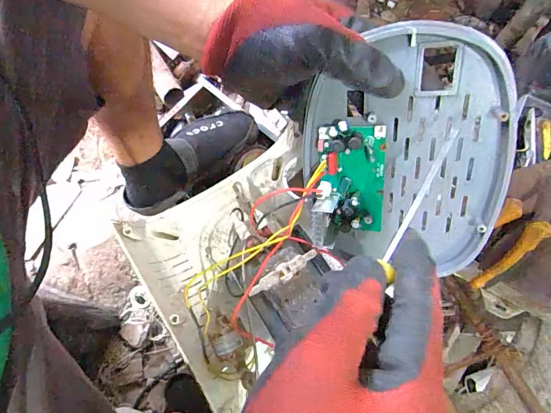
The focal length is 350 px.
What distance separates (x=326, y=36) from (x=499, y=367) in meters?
0.364

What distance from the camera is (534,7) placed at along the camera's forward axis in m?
0.786

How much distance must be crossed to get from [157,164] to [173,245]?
26.9 centimetres

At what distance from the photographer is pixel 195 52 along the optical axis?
0.858ft

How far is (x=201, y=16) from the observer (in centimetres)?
23.8

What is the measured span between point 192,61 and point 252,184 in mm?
528

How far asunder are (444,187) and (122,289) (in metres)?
0.659

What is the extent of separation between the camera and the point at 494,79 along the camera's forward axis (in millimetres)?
233

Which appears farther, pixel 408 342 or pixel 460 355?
pixel 460 355

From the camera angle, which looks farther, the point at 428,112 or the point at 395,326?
the point at 428,112

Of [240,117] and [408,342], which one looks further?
[240,117]

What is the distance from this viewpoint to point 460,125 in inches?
9.96

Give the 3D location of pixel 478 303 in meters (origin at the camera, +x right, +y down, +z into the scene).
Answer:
(0.216, 0.103, 0.377)

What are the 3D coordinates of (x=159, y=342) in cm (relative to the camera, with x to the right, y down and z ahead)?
(-23.0, 26.9, 70.2)

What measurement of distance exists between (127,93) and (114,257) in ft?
1.307

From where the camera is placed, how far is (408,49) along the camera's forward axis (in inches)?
9.42

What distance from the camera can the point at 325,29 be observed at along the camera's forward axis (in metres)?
0.215

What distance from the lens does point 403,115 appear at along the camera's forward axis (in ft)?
0.859

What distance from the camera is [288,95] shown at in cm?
27.3

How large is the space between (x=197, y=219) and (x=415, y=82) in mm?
257

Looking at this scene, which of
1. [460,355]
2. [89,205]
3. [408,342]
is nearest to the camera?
[408,342]

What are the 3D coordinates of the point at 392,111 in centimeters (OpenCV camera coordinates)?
(8.7, -7.1, 26.3)

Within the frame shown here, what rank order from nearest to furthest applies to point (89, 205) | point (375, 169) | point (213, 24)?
point (213, 24) < point (375, 169) < point (89, 205)
